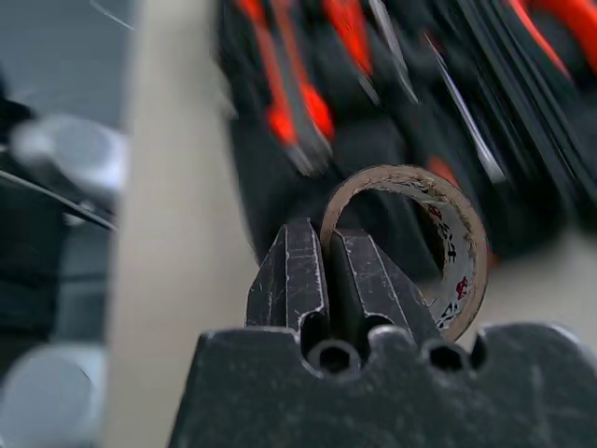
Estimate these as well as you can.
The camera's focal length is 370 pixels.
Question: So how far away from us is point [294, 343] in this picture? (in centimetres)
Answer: 6.0

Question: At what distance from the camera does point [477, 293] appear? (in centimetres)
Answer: 10.6

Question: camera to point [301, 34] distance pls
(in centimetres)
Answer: 22.5

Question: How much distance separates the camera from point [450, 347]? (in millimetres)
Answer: 61

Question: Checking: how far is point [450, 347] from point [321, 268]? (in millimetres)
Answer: 27

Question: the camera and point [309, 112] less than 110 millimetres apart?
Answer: Nope

